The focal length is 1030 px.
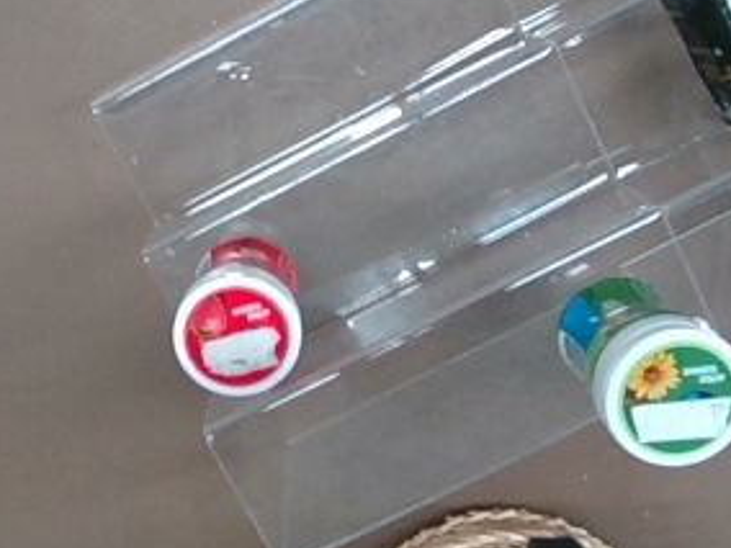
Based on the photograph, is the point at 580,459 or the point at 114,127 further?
the point at 580,459

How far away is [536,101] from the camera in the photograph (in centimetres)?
57.9

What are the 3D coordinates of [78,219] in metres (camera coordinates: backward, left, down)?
(-0.578, 0.165, -0.031)

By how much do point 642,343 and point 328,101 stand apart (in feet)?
0.871

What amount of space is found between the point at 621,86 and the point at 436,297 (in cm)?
15.9

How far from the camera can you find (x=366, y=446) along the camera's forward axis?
21.02 inches

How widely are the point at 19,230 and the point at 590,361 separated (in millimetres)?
345

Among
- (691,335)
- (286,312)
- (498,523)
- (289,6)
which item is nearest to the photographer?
(691,335)

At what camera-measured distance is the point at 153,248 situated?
1.641 ft

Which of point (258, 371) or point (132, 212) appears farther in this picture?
point (132, 212)

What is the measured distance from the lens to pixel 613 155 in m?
0.584

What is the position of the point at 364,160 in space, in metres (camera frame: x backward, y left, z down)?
(-0.574, 0.001, -0.064)

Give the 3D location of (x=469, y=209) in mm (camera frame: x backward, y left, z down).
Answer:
(-589, -59, -37)

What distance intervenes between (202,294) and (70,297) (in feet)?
0.698

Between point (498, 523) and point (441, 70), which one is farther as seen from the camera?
point (498, 523)

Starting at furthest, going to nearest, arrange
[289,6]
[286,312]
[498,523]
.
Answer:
1. [498,523]
2. [289,6]
3. [286,312]

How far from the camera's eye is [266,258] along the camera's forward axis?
45.6cm

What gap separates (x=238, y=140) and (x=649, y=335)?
0.942 feet

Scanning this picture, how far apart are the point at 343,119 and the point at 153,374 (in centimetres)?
18.8

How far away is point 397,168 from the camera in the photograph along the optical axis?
57.9 centimetres

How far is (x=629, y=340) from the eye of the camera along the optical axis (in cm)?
36.6

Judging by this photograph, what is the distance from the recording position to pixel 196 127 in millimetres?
568

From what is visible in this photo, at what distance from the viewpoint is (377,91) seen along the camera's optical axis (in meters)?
0.567
